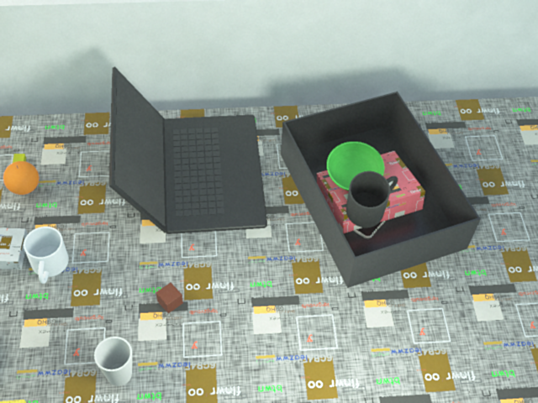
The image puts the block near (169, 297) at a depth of 1.62m.
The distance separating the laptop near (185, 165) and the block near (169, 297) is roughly 0.37m.
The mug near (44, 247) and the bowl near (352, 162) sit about 0.72m from each other.
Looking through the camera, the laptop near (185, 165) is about 1.86m away.
